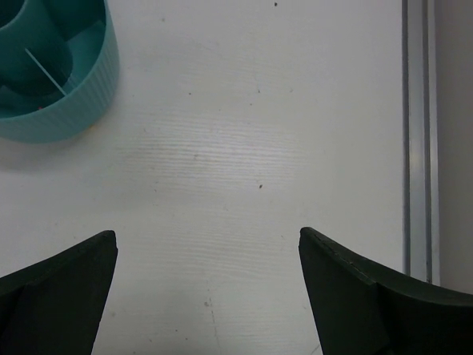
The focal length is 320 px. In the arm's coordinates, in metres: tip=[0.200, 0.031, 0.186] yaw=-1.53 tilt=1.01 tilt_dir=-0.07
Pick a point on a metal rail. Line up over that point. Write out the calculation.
Metal rail: pixel (416, 137)
Going straight down, the gripper lands at: (185, 235)
Error right in the picture ≈ 0.281 m
Error up in the picture ≈ 0.116 m
Picture right, in the arm's axes = (cos(yaw), sin(yaw)) = (cos(-1.53), sin(-1.53)) = (0.041, -0.999)
Picture up, in the arm's axes = (-sin(yaw), cos(yaw)) = (0.999, 0.041)
Move = error right × picture right + error up × picture up = 0.281 × (0.041, -0.999) + 0.116 × (0.999, 0.041) = (0.127, -0.276) m
New position = tip + move = (0.200, 0.031) + (0.127, -0.276) = (0.327, -0.245) m
Distance to move = √(0.127² + (-0.276)²) = 0.304 m
Lined up to begin with (within 0.02 m)? 0.304 ≥ 0.02, so no
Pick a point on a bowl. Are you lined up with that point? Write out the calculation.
Bowl: pixel (33, 72)
Going straight down, the gripper lands at: (185, 235)
Error right in the picture ≈ -0.120 m
Error up in the picture ≈ 0.121 m
Picture right, in the arm's axes = (cos(yaw), sin(yaw)) = (cos(-1.53), sin(-1.53)) = (0.041, -0.999)
Picture up, in the arm's axes = (-sin(yaw), cos(yaw)) = (0.999, 0.041)
Move = error right × picture right + error up × picture up = -0.120 × (0.041, -0.999) + 0.121 × (0.999, 0.041) = (0.116, 0.125) m
New position = tip + move = (0.200, 0.031) + (0.116, 0.125) = (0.316, 0.156) m
Distance to move = √(0.116² + 0.125²) = 0.171 m
Lined up (within 0.02 m)? 0.171 ≥ 0.02, so no
